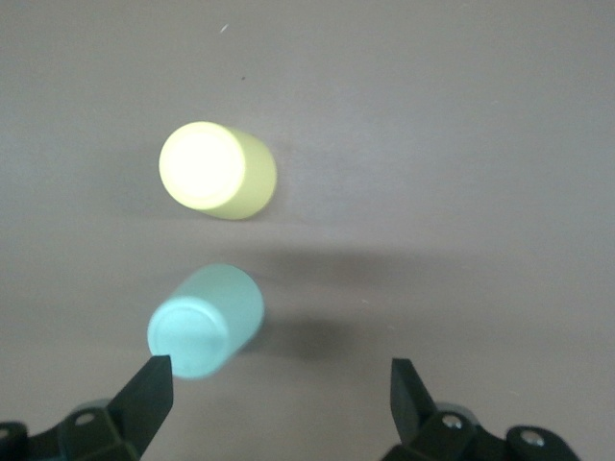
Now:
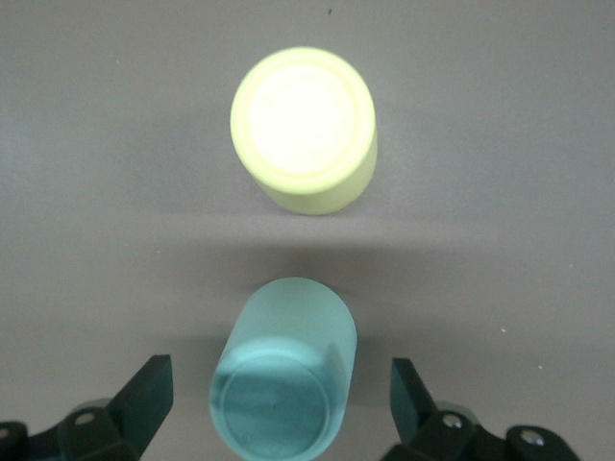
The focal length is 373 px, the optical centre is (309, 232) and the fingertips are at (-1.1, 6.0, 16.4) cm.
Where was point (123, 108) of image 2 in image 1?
[98, 142]
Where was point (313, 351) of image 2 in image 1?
[211, 307]
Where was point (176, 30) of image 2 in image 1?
[135, 89]
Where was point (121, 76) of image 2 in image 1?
[96, 120]
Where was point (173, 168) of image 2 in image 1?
[134, 185]
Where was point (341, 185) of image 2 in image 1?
[230, 204]
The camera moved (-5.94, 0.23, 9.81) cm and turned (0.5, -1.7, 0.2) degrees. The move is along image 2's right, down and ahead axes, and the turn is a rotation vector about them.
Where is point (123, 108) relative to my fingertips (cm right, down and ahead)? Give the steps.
Match in image 1: (98, 142)
Lens distortion: small
With the camera's turn undone = (98, 142) rotated by (-0.5, 1.7, -0.2) degrees = (112, 148)
Shift in y = 148 − 108 = 40 px
Pixels from centre = 148 − 232 = -84 px
Depth = (focal length × move down − pixels from centre × move ahead) / shift = (373 × 0.23 − (-84) × 9.81) / 40 = (85.79 − (-824.04)) / 40 = 909.83 / 40 = 22.7 cm
Right of the camera ≈ -11.4 cm
Down from the camera ≈ -7.7 cm
From the fingertips = (right, down, depth) − fingertips = (-11.4, -7.7, 22.7) − (-1.1, 6.0, 16.4) = (-10.3, -13.7, 6.3) cm
Would the fingertips close on that exact spot? no
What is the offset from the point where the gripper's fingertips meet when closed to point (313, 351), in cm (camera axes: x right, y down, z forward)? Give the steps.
Match in image 1: (211, 307)
Lens distortion: small
With the camera's turn undone = (211, 307) rotated by (-0.5, 1.7, -0.2) degrees = (223, 310)
Shift in x = 223 − 313 = -90 px
Pixels from centre = 223 − 309 = -86 px
Depth = (focal length × move right − pixels from centre × move ahead) / shift = (373 × (-5.94) − (-86) × 9.81) / (-90) = (-2215.62 − (-843.66)) / (-90) = -1371.96 / (-90) = 15.2 cm
Right of the camera = (x − centre x) × depth / focal length = (313 − 309) × 15.2 / 373 = 0.2 cm
Down from the camera = (y − centre y) × depth / focal length = (351 − 232) × 15.2 / 373 = 4.8 cm
From the fingertips = (right, down, depth) − fingertips = (0.2, 4.8, 15.2) − (-1.1, 6.0, 16.4) = (1.3, -1.2, -1.2) cm
Would the fingertips close on that exact spot? maybe
